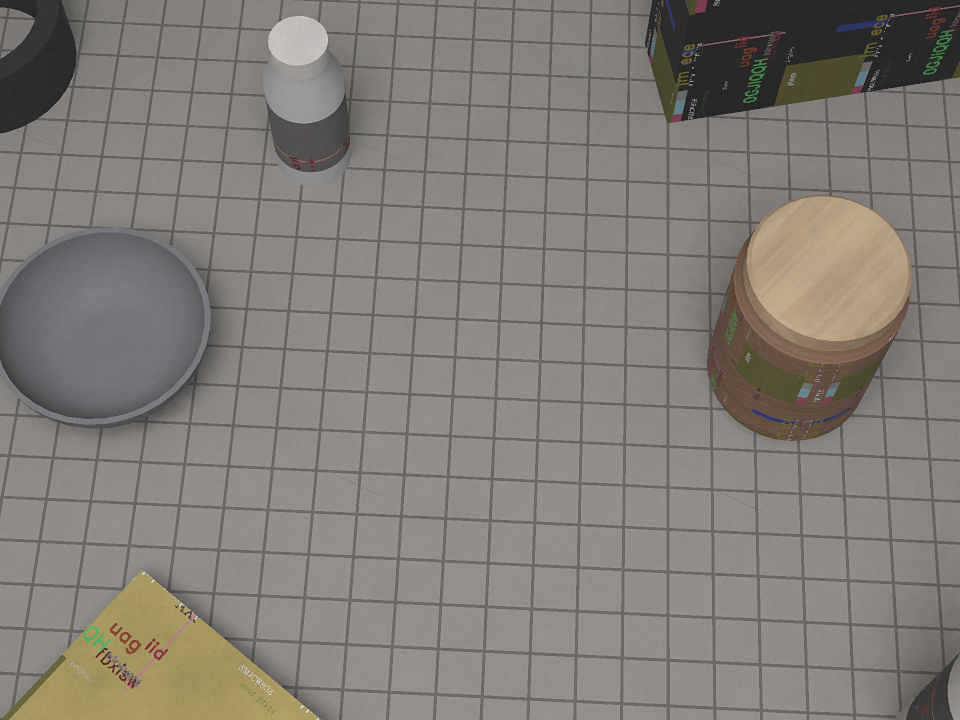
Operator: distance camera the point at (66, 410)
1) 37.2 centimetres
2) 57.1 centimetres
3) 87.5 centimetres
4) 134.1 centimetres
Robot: 3
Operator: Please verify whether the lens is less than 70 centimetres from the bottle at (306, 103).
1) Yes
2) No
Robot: 2
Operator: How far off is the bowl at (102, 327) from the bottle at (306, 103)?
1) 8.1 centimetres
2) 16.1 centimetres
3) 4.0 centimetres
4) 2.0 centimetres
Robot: 2
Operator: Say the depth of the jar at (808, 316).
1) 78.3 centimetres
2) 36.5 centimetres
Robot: 1
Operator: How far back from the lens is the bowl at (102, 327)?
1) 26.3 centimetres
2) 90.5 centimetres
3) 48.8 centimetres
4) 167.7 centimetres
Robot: 2
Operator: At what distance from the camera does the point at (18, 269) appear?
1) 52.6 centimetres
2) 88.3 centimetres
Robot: 2
